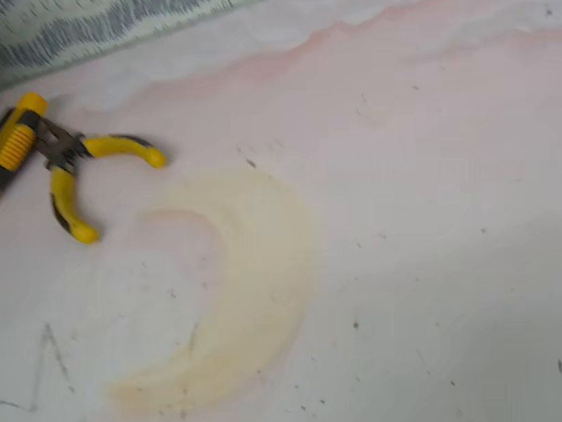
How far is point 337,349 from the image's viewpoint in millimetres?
241

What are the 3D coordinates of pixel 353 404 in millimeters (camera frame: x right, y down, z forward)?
(37, 88, 223)

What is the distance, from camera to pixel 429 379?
214 millimetres

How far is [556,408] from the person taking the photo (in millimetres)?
184

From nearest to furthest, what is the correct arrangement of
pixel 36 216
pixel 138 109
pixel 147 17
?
1. pixel 36 216
2. pixel 138 109
3. pixel 147 17

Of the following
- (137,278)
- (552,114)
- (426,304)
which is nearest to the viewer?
(426,304)

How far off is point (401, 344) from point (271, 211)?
12.1 cm

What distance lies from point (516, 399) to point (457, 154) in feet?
0.46

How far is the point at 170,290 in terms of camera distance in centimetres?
30.6

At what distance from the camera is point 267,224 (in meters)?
0.30

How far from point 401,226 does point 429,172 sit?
39 millimetres

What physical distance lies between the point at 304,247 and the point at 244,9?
27.0 cm

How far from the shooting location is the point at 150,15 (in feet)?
1.61

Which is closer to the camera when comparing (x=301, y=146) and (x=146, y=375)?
(x=146, y=375)

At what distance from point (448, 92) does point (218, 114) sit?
0.18m

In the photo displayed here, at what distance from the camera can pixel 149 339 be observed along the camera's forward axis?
292 mm

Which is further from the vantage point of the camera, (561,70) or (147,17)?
(147,17)

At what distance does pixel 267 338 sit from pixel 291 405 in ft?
0.12

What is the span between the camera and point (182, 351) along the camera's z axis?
0.28 metres

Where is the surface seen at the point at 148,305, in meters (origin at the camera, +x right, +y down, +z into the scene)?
(-0.078, 0.055, 0.307)

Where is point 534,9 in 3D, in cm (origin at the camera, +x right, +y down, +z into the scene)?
(18.7, -13.9, 31.5)

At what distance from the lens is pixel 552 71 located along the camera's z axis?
0.28 metres

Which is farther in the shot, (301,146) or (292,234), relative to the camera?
(301,146)
